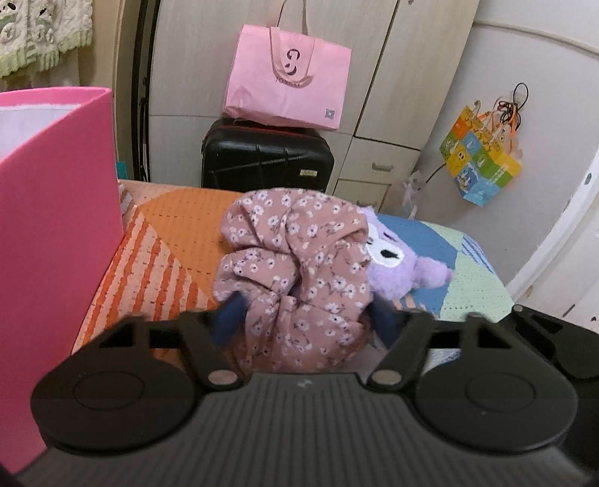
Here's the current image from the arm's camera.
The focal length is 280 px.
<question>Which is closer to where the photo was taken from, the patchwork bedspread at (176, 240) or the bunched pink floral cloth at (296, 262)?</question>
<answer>bunched pink floral cloth</answer>
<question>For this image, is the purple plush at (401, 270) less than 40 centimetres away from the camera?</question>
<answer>yes</answer>
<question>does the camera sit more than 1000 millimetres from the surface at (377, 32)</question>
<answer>no</answer>
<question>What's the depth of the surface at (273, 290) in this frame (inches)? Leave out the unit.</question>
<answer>5.1</answer>
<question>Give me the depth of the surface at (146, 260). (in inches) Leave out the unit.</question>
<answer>6.7</answer>
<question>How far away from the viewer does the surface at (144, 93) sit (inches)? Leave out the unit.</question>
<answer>34.2</answer>
